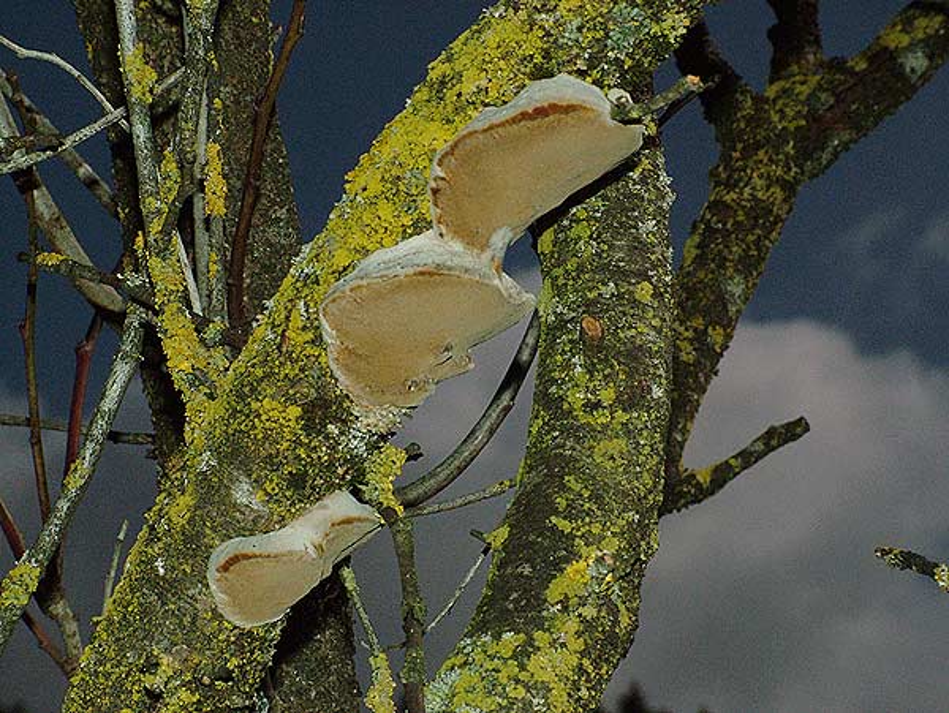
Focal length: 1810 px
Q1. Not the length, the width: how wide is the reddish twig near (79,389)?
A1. Approximately 0.2 inches.

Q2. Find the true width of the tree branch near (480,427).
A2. Around 0.3 inches across.

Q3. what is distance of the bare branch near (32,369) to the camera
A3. Roughly 31.3 inches from the viewpoint.

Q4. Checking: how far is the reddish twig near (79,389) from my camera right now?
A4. Somewhere near 31.6 inches.

